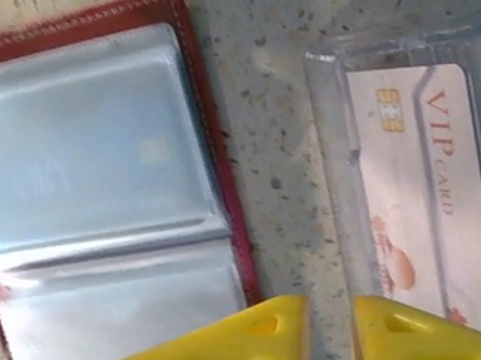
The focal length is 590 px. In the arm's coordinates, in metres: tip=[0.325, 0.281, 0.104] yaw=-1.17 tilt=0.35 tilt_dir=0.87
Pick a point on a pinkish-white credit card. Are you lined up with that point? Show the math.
Pinkish-white credit card: pixel (431, 194)
Going straight down, the gripper lands at: (371, 193)
Error right in the image ≈ 0.017 m
Error up in the image ≈ 0.005 m
Image right, in the arm's axes = (cos(yaw), sin(yaw)) = (cos(-1.17), sin(-1.17)) = (0.390, -0.921)
Image up, in the arm's axes = (-sin(yaw), cos(yaw)) = (0.921, 0.390)
Move = error right × image right + error up × image up = 0.017 × (0.390, -0.921) + 0.005 × (0.921, 0.390) = (0.011, -0.014) m
Goal = tip + move = (0.325, 0.281) + (0.011, -0.014) = (0.336, 0.267) m
Distance to move = √(0.011² + (-0.014)²) = 0.018 m
Lined up (within 0.02 m)? 0.018 < 0.02, so yes
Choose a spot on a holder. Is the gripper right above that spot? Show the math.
Holder: pixel (82, 164)
Going straight down, the gripper lands at: (371, 193)
Error right in the image ≈ -0.094 m
Error up in the image ≈ 0.004 m
Image right, in the arm's axes = (cos(yaw), sin(yaw)) = (cos(-1.17), sin(-1.17)) = (0.390, -0.921)
Image up, in the arm's axes = (-sin(yaw), cos(yaw)) = (0.921, 0.390)
Move = error right × image right + error up × image up = -0.094 × (0.390, -0.921) + 0.004 × (0.921, 0.390) = (-0.033, 0.088) m
Goal = tip + move = (0.325, 0.281) + (-0.033, 0.088) = (0.292, 0.369) m
Distance to move = √((-0.033)² + 0.088²) = 0.094 m
Lined up (within 0.02 m)? 0.094 ≥ 0.02, so no
